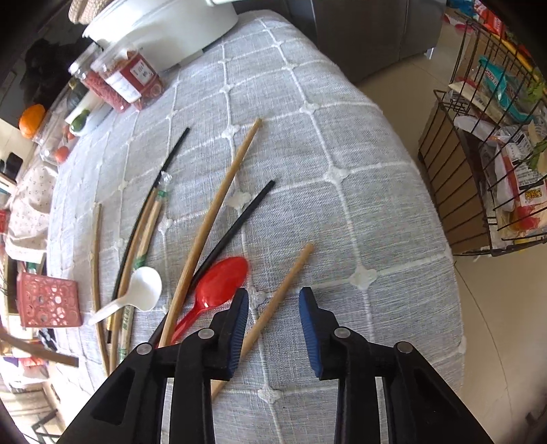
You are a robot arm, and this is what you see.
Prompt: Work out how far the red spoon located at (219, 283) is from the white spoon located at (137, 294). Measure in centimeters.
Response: 8.8 cm

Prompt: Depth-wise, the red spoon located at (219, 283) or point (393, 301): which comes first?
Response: point (393, 301)

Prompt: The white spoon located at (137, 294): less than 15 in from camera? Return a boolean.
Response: true

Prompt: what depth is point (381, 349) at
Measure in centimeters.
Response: 6.8 cm

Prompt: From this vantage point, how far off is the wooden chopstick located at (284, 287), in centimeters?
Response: 12.9 cm

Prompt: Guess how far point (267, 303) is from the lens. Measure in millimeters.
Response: 132 mm

